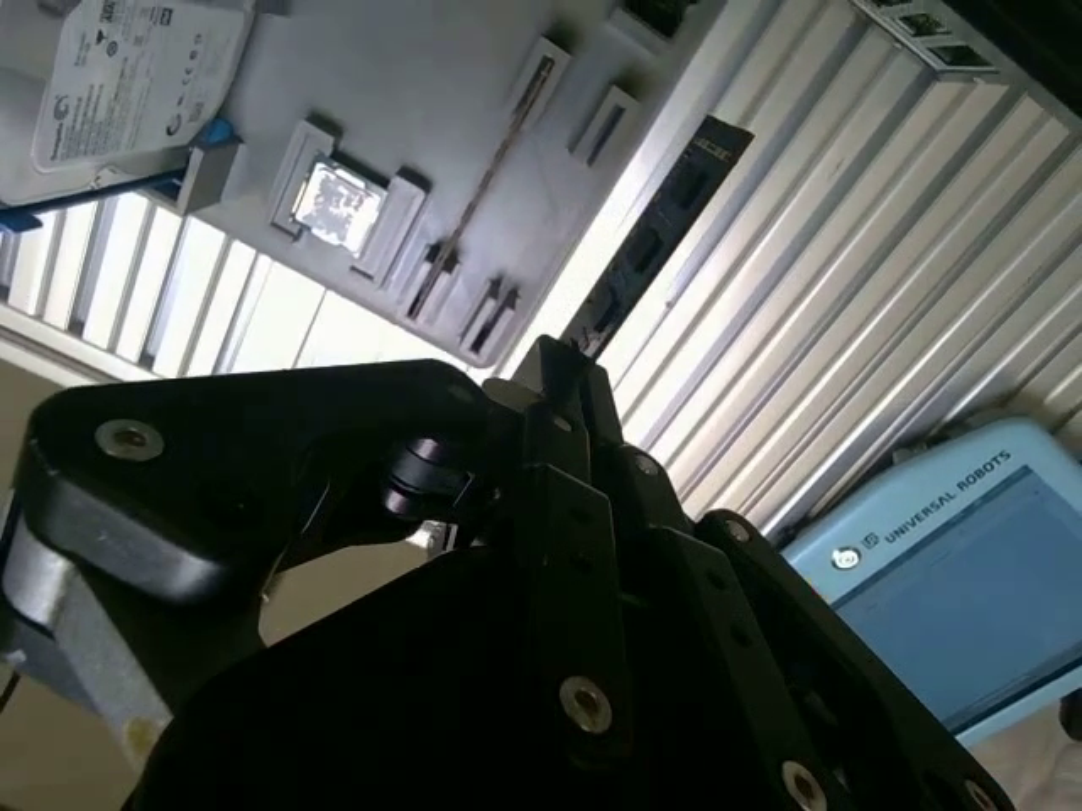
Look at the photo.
Farther one, the ram or the light blue pendant?

light blue pendant

Length of the ram? Give it in inches. Roughly is fine.

2

